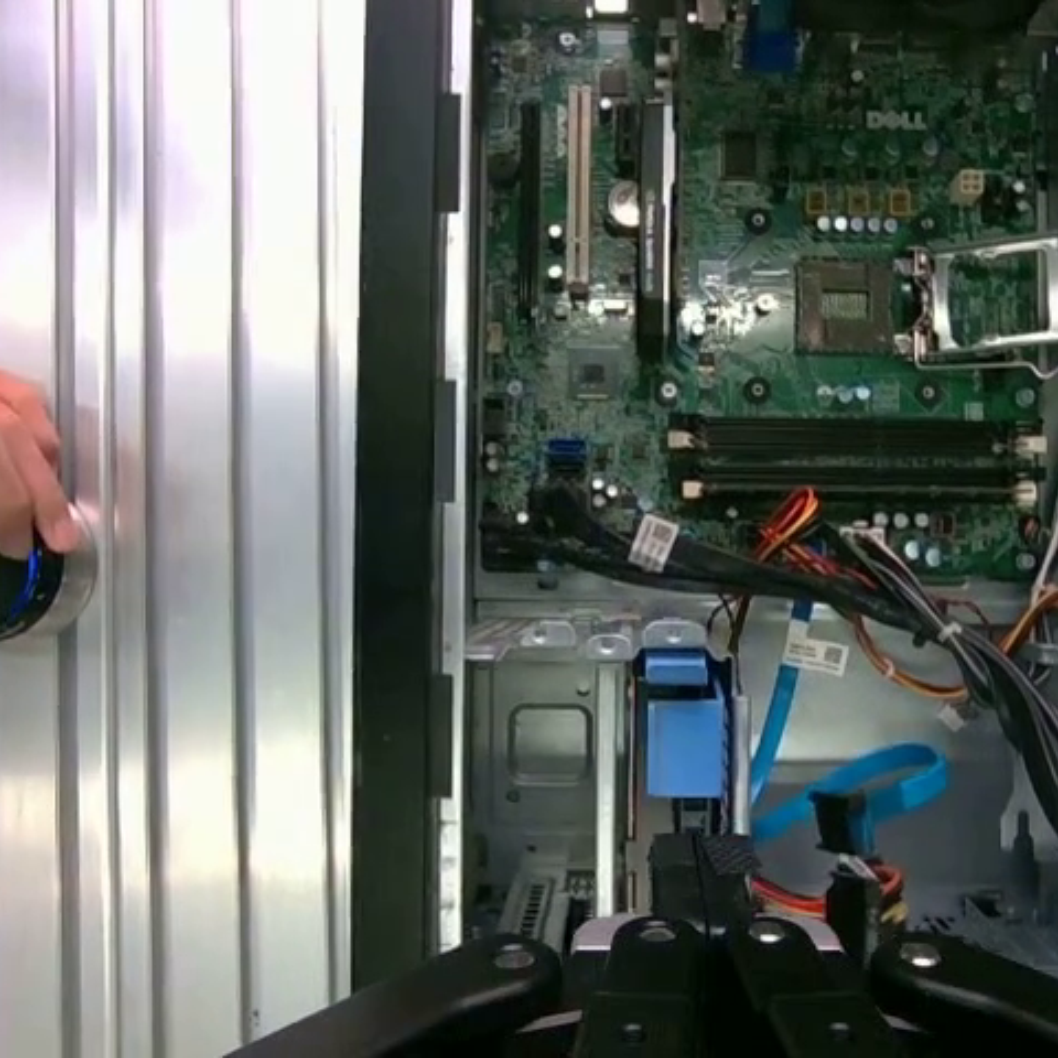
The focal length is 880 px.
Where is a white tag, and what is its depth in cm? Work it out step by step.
Pixel: (814, 655)
Edge pixels: (786, 650), (844, 660)
Size in pixels = √((844 − 786)² + (660 − 650)²) = 59 px
Real size ≈ 2.3 cm
Distance from the camera = focal length × real size ÷ size in pixels = 880 × 2.3 ÷ 59 = 34.3 cm
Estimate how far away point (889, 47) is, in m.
0.380
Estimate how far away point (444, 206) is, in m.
0.226
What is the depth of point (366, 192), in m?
0.221
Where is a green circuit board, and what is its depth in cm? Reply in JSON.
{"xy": [814, 170], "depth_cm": 38.3}
